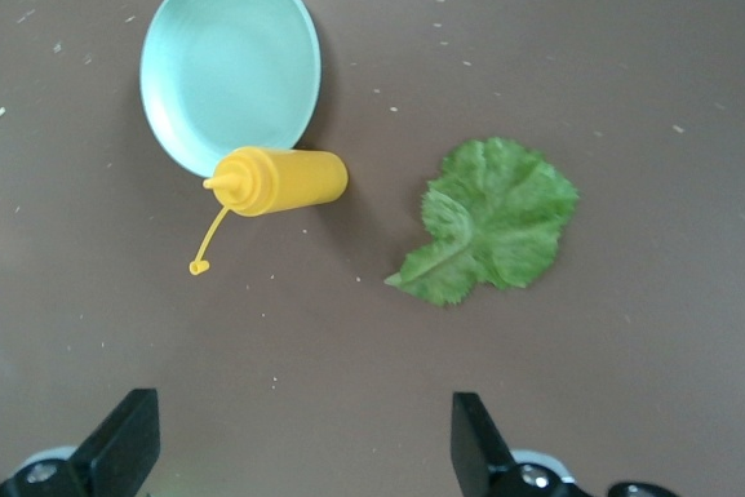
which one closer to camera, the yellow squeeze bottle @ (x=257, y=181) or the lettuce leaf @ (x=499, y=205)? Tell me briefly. The yellow squeeze bottle, by the look of it.
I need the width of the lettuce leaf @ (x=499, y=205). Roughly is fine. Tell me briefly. Something like 11 cm.
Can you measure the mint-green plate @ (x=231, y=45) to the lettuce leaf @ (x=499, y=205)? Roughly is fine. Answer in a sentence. My estimate is 29 cm.
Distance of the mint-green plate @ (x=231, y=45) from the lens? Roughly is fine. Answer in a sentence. Its depth is about 48 cm.
